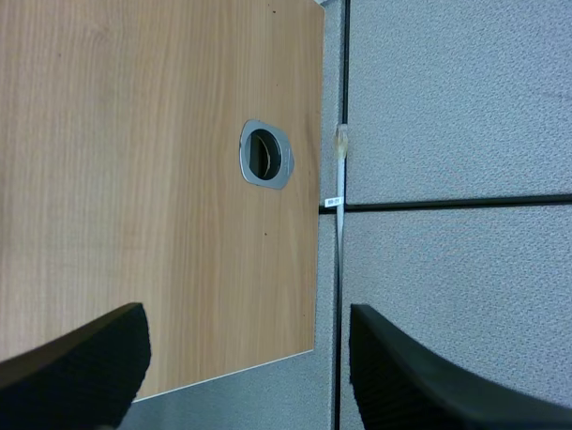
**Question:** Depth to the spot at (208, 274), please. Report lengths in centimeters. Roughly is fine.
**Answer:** 34

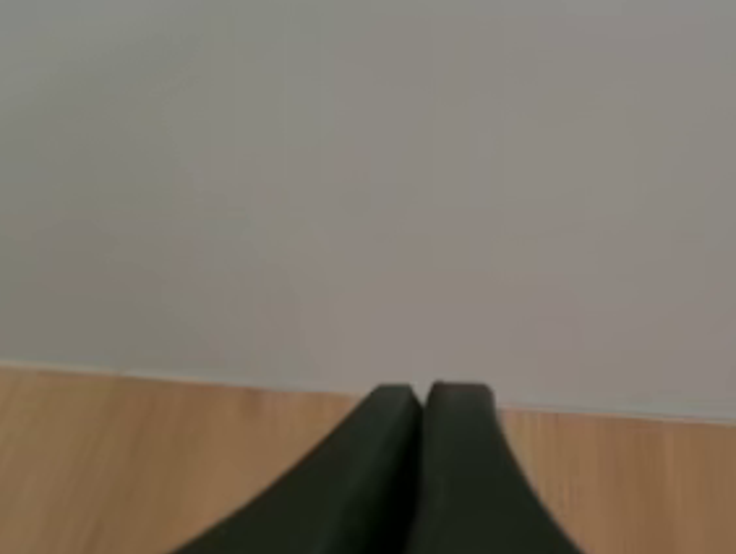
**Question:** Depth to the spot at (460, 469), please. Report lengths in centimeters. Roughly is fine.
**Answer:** 10

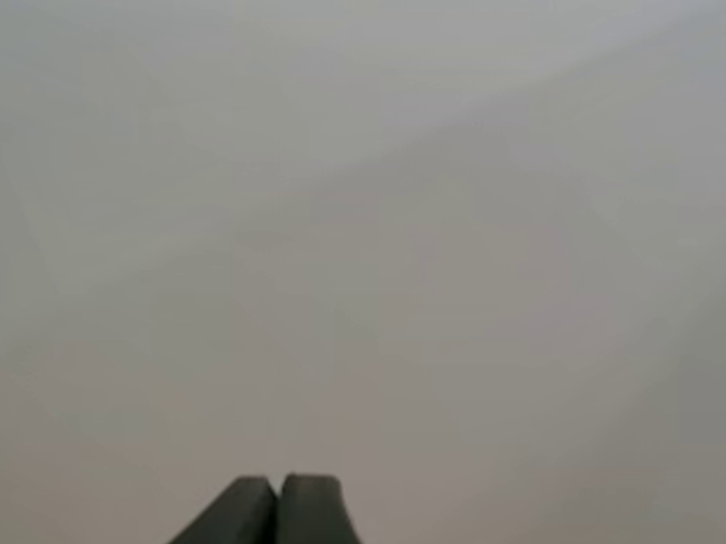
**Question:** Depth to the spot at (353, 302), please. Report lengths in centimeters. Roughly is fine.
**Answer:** 56

